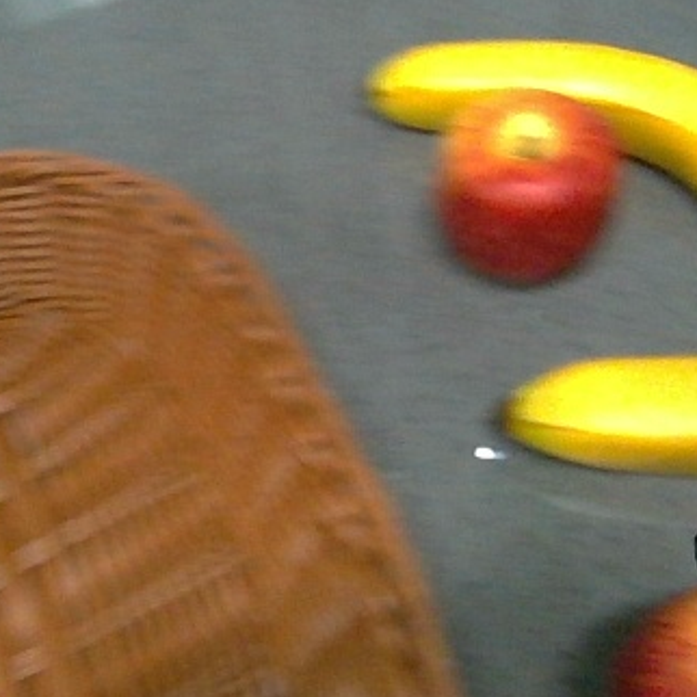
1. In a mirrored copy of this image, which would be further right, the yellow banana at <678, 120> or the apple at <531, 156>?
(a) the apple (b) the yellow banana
(a)
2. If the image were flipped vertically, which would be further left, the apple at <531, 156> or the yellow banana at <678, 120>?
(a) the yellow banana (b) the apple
(b)
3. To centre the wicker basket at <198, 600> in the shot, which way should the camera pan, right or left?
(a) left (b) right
(a)
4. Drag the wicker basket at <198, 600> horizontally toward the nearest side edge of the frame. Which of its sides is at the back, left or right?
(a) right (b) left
(a)
